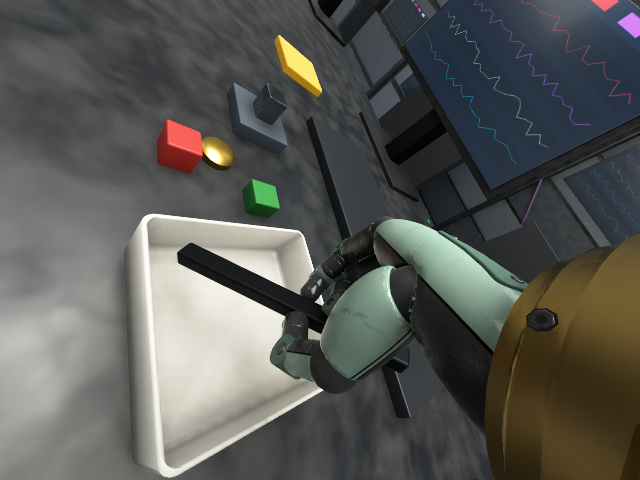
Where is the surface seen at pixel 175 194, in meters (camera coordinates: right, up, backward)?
(-0.123, 0.039, -0.216)

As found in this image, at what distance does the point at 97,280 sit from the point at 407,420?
13.16 inches

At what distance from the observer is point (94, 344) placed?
0.142m

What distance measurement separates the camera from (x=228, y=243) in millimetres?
214

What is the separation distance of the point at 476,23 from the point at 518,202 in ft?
6.001

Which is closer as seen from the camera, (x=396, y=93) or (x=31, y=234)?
(x=31, y=234)

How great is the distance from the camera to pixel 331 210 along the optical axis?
38.5 cm

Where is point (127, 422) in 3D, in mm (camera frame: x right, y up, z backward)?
(-104, -98, -137)

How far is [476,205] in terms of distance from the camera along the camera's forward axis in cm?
208.1

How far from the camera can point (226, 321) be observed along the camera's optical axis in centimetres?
19.6

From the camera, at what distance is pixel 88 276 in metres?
0.153

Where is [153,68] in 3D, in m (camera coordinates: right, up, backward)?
(-0.170, 0.175, -0.260)

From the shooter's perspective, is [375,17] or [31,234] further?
[375,17]

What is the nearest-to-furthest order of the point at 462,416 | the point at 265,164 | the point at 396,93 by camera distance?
the point at 265,164 → the point at 462,416 → the point at 396,93

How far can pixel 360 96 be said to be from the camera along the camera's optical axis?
83.2 centimetres

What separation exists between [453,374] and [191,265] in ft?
0.443

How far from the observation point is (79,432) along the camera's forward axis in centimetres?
12.4

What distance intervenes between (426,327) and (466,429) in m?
0.458

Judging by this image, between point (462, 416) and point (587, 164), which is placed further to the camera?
point (587, 164)

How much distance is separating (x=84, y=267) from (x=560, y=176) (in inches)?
99.49

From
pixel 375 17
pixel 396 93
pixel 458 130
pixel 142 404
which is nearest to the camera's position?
pixel 142 404

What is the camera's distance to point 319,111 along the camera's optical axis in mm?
525

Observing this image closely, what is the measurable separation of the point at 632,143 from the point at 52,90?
2.622 meters
